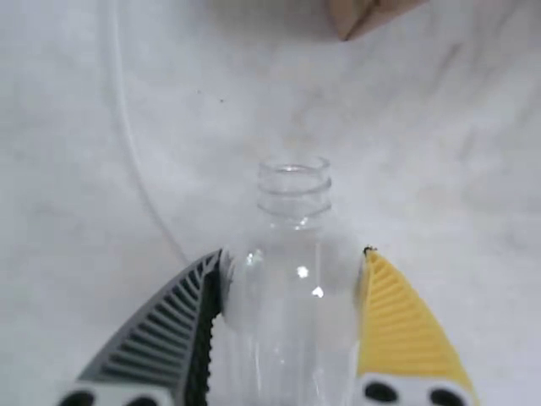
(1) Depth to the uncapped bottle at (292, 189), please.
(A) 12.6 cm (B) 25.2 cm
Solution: A
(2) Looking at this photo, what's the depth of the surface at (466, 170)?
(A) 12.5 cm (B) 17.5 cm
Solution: A
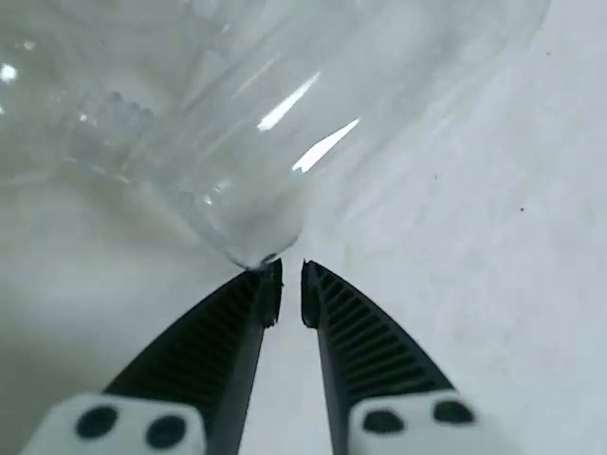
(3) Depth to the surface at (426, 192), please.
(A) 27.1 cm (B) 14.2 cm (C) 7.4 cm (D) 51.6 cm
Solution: B
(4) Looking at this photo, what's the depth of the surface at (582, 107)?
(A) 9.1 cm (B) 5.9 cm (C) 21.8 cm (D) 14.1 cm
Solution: D
